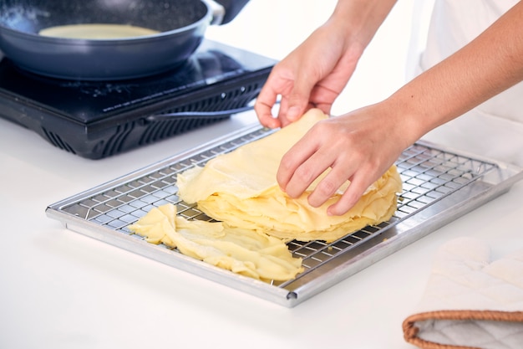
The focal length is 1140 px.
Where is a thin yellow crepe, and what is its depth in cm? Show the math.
Location: (264, 199)
Edge pixels: (179, 177), (394, 207)
Apparent span = sqrt((394 - 179)**2 + (207 - 177)**2) = 217 px
True span ~ 22.0 cm
Depth = focal length * true span / apparent span = 1140 * 22.0 / 217 = 115.6 cm
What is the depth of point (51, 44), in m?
1.297
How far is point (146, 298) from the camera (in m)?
1.036
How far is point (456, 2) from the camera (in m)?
1.421
